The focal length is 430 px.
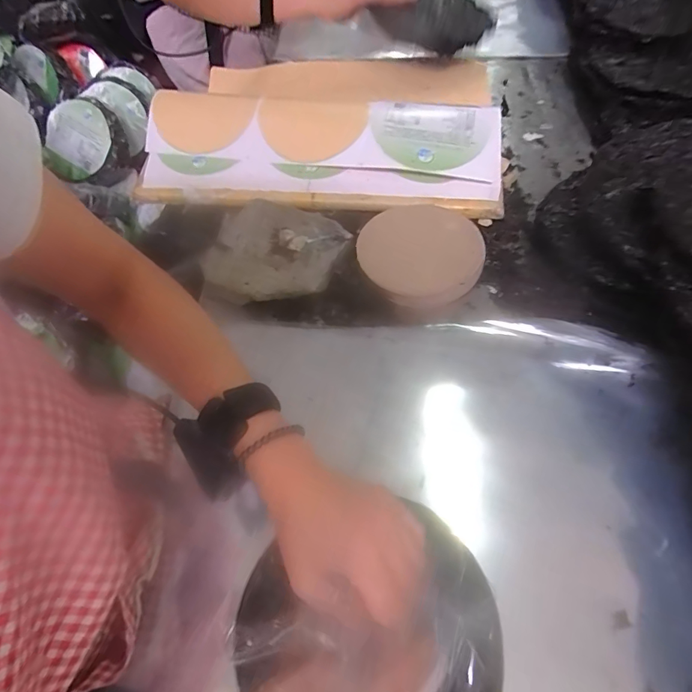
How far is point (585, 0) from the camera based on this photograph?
0.734 meters

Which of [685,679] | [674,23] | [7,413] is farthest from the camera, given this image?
[674,23]

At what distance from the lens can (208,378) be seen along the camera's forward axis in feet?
1.090

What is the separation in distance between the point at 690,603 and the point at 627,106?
642 mm

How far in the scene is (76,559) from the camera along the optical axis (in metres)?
0.236

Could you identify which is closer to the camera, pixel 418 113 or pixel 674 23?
pixel 418 113

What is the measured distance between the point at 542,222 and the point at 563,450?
0.856ft

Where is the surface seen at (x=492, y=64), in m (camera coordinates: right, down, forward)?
(0.259, -0.498, 0.761)

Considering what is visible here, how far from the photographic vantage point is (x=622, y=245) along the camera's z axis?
1.342 ft

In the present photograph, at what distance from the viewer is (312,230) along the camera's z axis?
531 millimetres

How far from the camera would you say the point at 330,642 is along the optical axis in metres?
0.255

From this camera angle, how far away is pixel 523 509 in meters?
0.382

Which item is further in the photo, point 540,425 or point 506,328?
point 506,328

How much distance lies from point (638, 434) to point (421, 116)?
472 mm

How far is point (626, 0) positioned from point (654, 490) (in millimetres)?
768

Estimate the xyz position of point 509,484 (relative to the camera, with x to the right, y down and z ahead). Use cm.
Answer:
(15.0, 12.7, 39.5)

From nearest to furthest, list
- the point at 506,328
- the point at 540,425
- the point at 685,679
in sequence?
the point at 685,679
the point at 540,425
the point at 506,328

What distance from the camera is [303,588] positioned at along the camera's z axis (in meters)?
0.268

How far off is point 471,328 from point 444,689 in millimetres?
321

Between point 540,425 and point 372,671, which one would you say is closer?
point 372,671

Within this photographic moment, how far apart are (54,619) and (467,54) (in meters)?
0.914

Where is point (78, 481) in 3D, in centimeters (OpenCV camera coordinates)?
(-14.3, 7.3, 23.1)

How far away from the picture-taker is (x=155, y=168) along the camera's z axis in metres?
0.600
